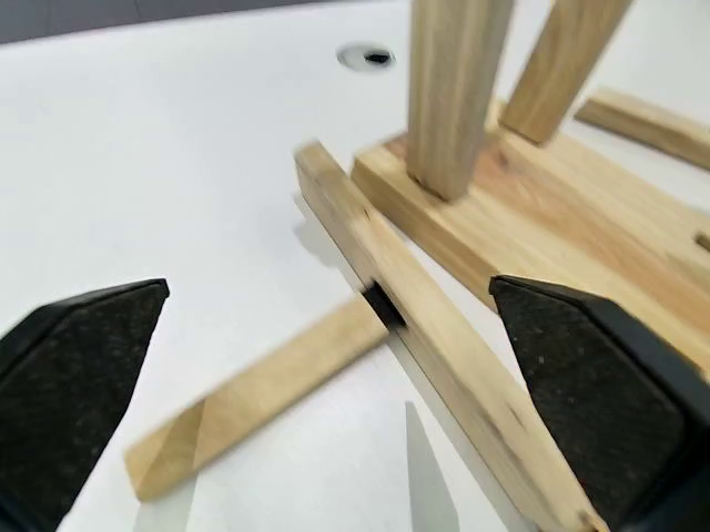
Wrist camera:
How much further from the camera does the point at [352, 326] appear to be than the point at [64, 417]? 107 mm
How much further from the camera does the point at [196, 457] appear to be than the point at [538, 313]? 59 mm
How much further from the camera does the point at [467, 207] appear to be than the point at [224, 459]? 60 mm
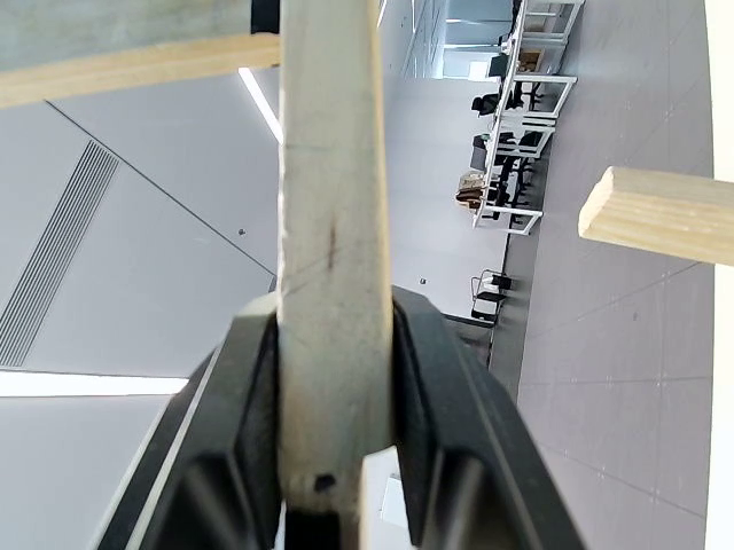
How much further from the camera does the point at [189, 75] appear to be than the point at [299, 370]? 49 mm
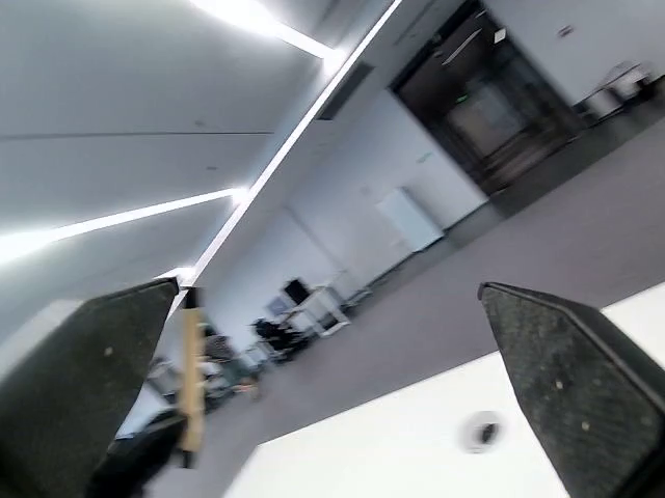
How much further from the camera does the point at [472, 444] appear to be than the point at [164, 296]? 242 mm
